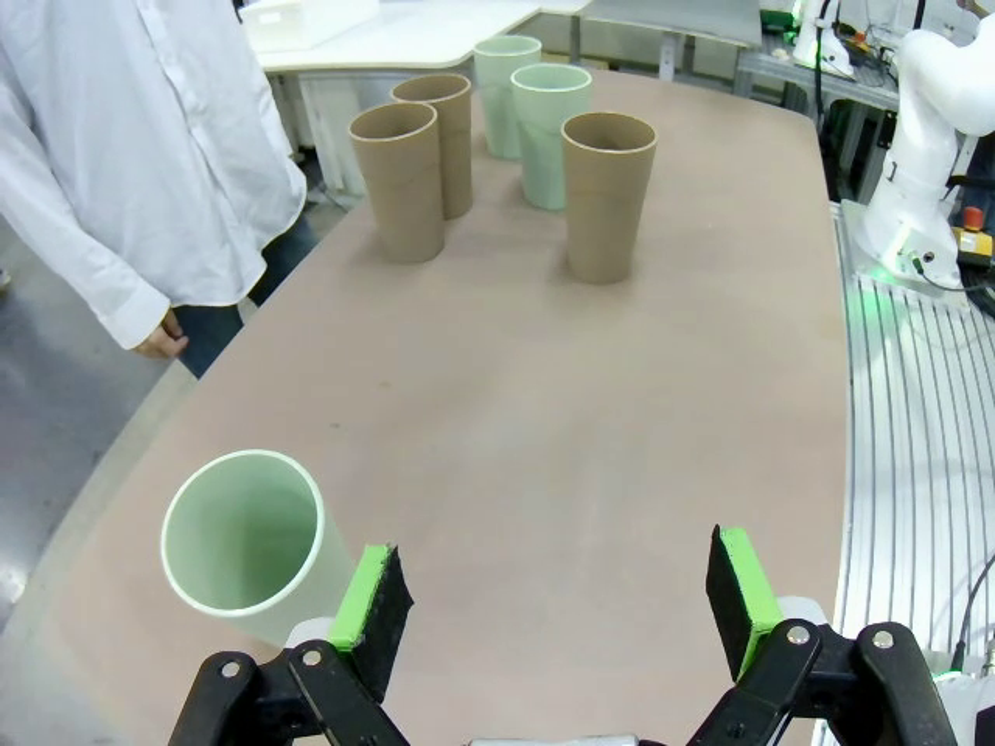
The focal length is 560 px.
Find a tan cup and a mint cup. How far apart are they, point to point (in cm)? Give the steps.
Tan cup: pixel (613, 205), depth ≈ 48.6 cm
Mint cup: pixel (499, 55), depth ≈ 61.7 cm
Gap across the image ≈ 26.6 cm
Depth gap = 61.7 - 48.6 = 13.1 cm
Straight-line distance = √(gap across the image² + depth gap²) = √(26.6² + 13.1²) = 29.7 cm
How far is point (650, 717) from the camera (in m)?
0.312
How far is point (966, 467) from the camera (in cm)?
54.6
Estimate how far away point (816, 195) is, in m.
0.687
